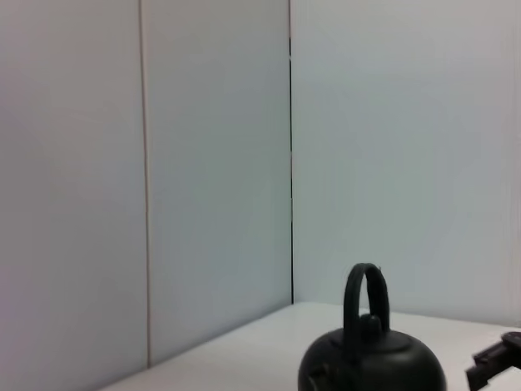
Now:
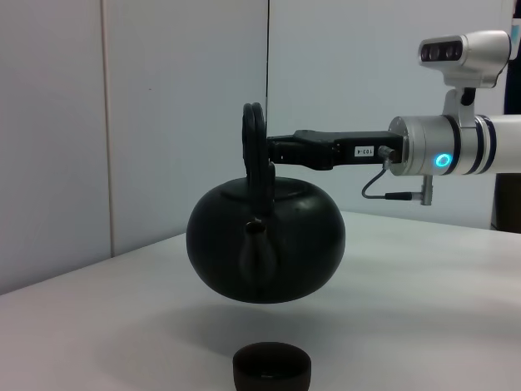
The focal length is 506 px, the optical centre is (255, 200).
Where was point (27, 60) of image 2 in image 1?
[79, 188]
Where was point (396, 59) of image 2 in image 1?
[415, 163]
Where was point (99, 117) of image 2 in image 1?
[140, 234]
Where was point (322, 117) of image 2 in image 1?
[346, 217]
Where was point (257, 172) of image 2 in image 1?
moved
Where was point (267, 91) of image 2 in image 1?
[292, 193]
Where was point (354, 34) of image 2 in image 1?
[373, 141]
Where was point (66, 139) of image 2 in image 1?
[111, 257]
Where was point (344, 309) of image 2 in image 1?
out of view
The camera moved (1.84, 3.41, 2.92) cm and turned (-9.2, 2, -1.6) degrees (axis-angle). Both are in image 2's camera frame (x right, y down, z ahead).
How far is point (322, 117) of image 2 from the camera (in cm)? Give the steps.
In image 1: (346, 217)
Lens distortion: small
Corrected for the turn = (346, 217) rotated by (9.2, -2, 1.6) degrees = (329, 138)
Disparity in y = 138 - 117 = 21 px
Pixels from centre = 138 - 200 = -62 px
Depth = (focal length * move down - pixels from centre * move ahead) / disparity = (506 * 3.41 - (-62) * 2.92) / 21 = (1725.46 - (-181.04)) / 21 = 1906.5 / 21 = 90.8 cm
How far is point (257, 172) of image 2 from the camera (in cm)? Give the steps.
In image 1: it moved, so can't triangulate
Depth by eye ≈ 35.9 cm
